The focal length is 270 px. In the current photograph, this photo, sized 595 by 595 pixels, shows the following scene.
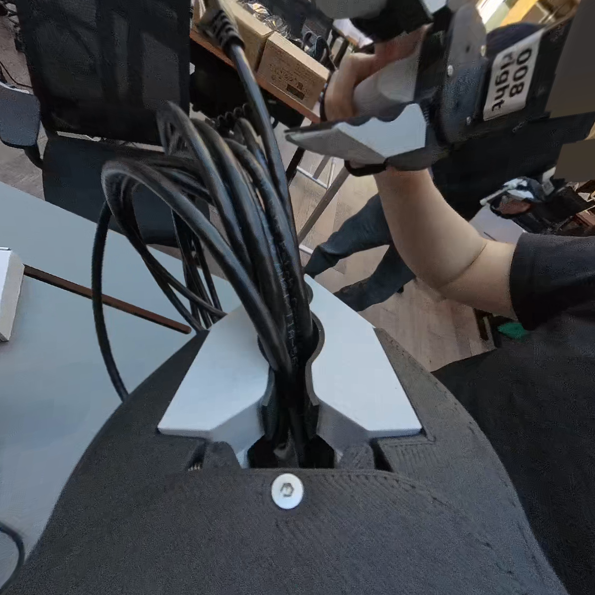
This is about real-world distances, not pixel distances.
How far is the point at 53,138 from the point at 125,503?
1.365 m

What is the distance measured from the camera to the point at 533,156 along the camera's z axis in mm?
794

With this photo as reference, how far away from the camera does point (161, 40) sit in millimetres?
913

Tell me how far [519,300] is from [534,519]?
24.8cm

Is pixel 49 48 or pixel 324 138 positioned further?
pixel 49 48

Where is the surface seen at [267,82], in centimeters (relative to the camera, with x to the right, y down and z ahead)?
(-12.9, -94.8, 121.8)

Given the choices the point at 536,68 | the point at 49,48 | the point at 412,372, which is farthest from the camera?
the point at 49,48

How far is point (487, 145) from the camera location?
2.691ft

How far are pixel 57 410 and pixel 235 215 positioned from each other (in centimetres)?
54.8

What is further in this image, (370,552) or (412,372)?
(412,372)

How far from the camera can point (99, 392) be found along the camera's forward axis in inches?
18.46

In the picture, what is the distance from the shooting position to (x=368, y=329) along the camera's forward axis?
94 mm

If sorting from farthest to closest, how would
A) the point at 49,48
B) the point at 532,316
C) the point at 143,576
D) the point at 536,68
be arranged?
1. the point at 49,48
2. the point at 532,316
3. the point at 536,68
4. the point at 143,576

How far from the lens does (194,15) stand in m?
1.117

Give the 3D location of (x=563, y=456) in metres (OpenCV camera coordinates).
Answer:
(0.247, 0.148, 0.251)

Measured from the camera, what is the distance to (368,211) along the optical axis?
1271 millimetres

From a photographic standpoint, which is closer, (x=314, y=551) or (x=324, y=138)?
(x=314, y=551)

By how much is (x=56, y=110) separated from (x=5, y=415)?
40.56 inches

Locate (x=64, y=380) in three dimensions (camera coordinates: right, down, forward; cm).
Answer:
(-39.4, 14.2, 45.6)

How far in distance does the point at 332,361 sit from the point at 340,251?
1450mm

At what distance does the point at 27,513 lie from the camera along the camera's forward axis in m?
0.365

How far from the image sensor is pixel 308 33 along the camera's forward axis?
4.666 ft

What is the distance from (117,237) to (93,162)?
23.35 inches
